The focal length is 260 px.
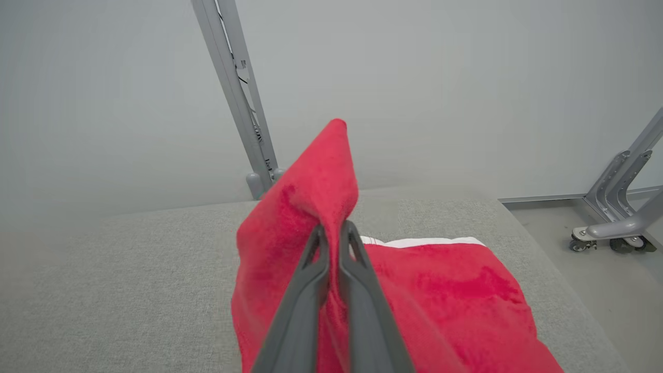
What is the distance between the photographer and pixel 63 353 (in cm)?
24.9

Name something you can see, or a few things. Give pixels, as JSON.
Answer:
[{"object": "castor-mounted metal stand", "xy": [616, 228]}, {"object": "smooth grey floor", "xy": [595, 290]}]

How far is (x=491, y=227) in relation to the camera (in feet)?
1.092

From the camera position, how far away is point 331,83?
0.452 meters

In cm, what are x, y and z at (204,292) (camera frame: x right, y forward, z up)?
(-14.4, 29.0, -9.8)

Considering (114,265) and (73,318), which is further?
(114,265)

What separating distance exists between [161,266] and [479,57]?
0.590 m

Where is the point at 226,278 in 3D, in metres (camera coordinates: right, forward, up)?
(-0.124, 0.302, -0.085)

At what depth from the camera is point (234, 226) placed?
0.375 meters

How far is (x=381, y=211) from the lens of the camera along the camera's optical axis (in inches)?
14.81

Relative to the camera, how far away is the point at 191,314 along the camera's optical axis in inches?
10.67

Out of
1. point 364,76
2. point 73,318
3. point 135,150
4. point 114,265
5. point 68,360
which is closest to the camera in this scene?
point 68,360

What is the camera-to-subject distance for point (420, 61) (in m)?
0.437

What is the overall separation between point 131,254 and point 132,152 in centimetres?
28.3

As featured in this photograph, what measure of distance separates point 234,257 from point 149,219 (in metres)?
0.189

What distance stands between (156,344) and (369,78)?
1.581ft

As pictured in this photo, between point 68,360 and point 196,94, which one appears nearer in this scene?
point 68,360

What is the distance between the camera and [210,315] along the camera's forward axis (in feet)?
0.883
